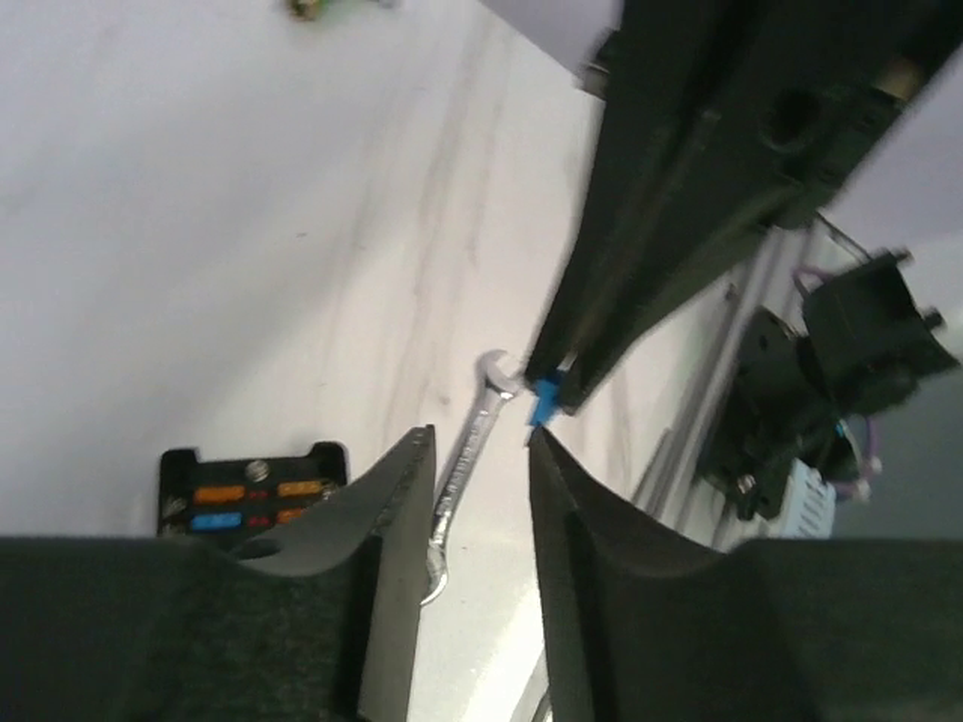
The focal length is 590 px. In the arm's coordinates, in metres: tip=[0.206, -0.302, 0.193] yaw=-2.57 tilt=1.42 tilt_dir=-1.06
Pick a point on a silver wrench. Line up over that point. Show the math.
Silver wrench: at (500, 387)
Where the gripper would land: (325, 568)
Offset right in the picture ≈ 0.096 m
Offset up in the picture ≈ 0.120 m
Picture right, in the arm's axes = (cos(yaw), sin(yaw)) = (cos(-2.57), sin(-2.57)) = (-0.841, -0.541)
Picture up, in the arm's axes = (-sin(yaw), cos(yaw)) = (0.541, -0.841)
Move = offset right × picture right + offset up × picture up = 0.096 × (-0.841, -0.541) + 0.120 × (0.541, -0.841) = (-0.016, -0.153) m
New position = tip + move = (0.206, -0.302) + (-0.016, -0.153) = (0.190, -0.455) m
Distance to move = √((-0.016)² + (-0.153)²) = 0.154 m
Lined up already (within 0.02 m)? 0.154 ≥ 0.02, so no
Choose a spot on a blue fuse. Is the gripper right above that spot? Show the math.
Blue fuse: at (205, 522)
Where the gripper would land: (325, 568)
Offset right in the picture ≈ -0.059 m
Offset up in the picture ≈ 0.008 m
Picture right, in the arm's axes = (cos(yaw), sin(yaw)) = (cos(-2.57), sin(-2.57)) = (-0.841, -0.541)
Picture up, in the arm's axes = (-sin(yaw), cos(yaw)) = (0.541, -0.841)
Move = offset right × picture right + offset up × picture up = -0.059 × (-0.841, -0.541) + 0.008 × (0.541, -0.841) = (0.054, 0.025) m
New position = tip + move = (0.206, -0.302) + (0.054, 0.025) = (0.260, -0.277) m
Distance to move = √(0.054² + 0.025²) = 0.060 m
Lined up (within 0.02 m)? 0.060 ≥ 0.02, so no
